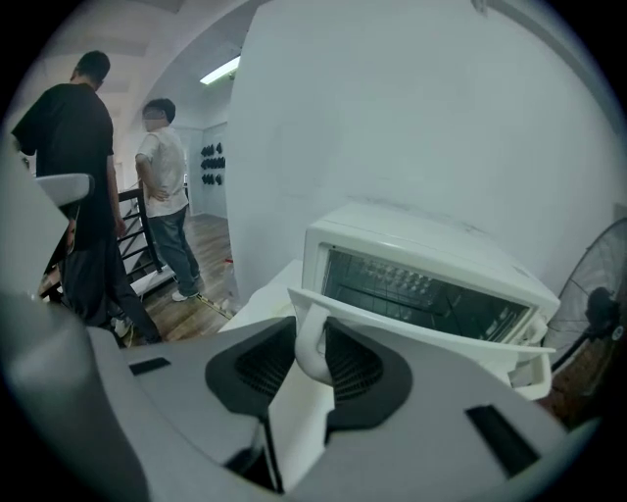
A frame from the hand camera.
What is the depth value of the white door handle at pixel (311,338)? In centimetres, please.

Roughly 9.9 centimetres.

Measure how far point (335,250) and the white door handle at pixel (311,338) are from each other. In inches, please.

Straight line: 4.1 inches.

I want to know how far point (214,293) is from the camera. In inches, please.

Roughly 53.1 inches.

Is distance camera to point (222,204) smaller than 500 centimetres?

Yes

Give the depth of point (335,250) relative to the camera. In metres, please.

0.175 metres or so.

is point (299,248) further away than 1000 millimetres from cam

No

